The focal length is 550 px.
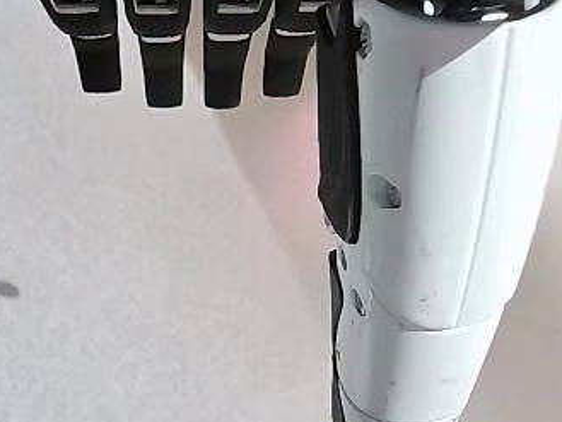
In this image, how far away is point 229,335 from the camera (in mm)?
716

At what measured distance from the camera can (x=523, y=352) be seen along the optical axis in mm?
1142

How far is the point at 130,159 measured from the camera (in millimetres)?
714

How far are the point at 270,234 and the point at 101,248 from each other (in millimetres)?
292

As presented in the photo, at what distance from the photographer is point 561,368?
1.21m

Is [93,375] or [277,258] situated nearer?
[93,375]

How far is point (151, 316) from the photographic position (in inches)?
25.32

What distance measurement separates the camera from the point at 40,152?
0.62 metres

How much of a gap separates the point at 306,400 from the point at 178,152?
0.37 m

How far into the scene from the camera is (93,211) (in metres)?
0.64

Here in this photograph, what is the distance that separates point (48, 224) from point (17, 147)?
98 millimetres

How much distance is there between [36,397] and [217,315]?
25.1cm

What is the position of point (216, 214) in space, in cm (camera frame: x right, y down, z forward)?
(-9.4, 0.5, 78.6)

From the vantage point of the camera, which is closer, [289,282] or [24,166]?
[24,166]

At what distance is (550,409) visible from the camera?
1.12 meters

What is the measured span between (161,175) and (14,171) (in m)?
0.21

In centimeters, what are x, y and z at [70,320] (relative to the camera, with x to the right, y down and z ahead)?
(-21.9, 11.4, 56.8)

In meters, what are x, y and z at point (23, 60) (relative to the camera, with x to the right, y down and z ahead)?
(-0.330, -0.190, 0.653)

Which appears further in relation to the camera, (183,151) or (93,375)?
(183,151)

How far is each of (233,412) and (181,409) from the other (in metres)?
0.07

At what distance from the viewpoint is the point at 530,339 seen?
3.864 ft
